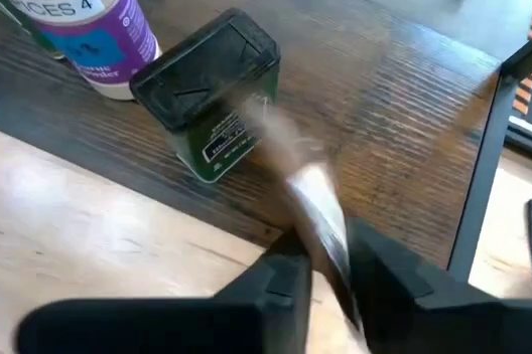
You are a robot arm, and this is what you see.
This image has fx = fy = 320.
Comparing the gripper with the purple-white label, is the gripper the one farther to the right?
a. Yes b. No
a

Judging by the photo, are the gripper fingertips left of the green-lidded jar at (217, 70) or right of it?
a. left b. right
b

